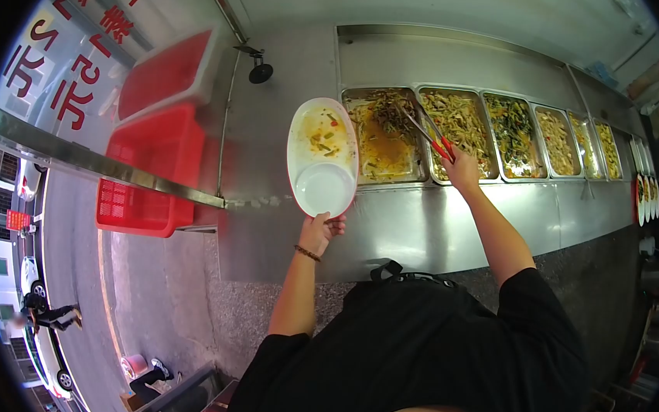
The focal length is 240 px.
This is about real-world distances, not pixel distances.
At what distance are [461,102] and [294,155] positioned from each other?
0.61 m

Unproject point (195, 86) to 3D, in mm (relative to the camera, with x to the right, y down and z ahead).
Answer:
(-436, -381, 606)

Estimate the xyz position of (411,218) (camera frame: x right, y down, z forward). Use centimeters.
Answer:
(22.6, 3.5, 62.5)

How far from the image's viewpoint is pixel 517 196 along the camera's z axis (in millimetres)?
580

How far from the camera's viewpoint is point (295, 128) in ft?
2.03

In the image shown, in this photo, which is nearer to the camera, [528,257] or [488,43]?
[528,257]

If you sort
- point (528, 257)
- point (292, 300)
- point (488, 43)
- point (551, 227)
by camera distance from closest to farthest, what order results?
point (528, 257)
point (292, 300)
point (551, 227)
point (488, 43)

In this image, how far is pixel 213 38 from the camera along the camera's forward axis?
0.66 metres

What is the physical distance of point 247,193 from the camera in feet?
2.29

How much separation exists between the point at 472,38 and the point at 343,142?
2.641 ft

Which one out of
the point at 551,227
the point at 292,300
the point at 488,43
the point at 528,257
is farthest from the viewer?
the point at 488,43

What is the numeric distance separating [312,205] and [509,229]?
444 mm

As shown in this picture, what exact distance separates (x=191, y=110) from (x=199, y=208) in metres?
0.32

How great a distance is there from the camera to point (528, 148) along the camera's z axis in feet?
2.10

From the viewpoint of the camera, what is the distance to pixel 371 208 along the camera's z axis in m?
0.65

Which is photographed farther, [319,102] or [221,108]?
[221,108]

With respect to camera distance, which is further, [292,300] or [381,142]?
[381,142]

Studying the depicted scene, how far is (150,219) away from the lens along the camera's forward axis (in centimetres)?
72.1

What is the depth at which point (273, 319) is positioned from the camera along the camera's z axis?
44.5cm

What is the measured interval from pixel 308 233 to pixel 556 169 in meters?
0.97

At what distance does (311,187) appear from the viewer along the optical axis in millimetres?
571

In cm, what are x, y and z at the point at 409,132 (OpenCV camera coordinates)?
(25.2, -23.6, 70.4)

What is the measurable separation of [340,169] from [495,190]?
0.49m
